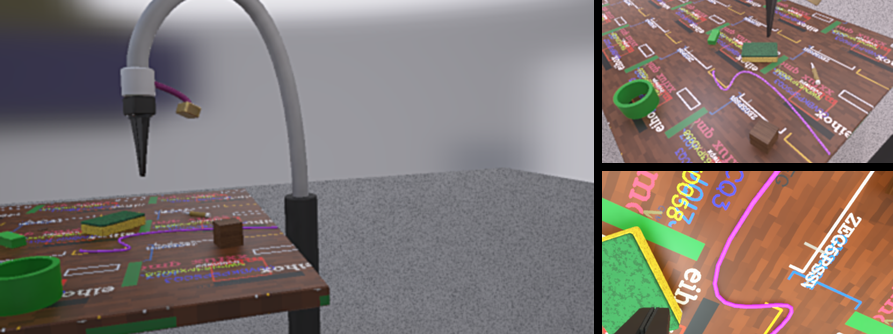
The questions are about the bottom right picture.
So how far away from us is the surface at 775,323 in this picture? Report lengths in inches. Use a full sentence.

Seen from the camera, the surface at 775,323 lies at a depth of 11.9 inches.

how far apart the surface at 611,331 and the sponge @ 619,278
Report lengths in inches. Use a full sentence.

The actual distance between the surface at 611,331 and the sponge @ 619,278 is close to 2.6 inches.

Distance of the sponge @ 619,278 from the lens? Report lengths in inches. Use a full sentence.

The sponge @ 619,278 has a depth from the camera of 9.1 inches.

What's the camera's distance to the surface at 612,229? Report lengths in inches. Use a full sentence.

The range from the camera to the surface at 612,229 is 9.4 inches.

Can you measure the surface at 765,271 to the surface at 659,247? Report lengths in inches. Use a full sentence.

A string stretched from the surface at 765,271 to the surface at 659,247 would measure 4.5 inches.

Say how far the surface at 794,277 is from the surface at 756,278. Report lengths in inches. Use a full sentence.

The distance of the surface at 794,277 from the surface at 756,278 is about 1.7 inches.

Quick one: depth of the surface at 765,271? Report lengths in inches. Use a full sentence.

The camera is separated from the surface at 765,271 by 10.8 inches.

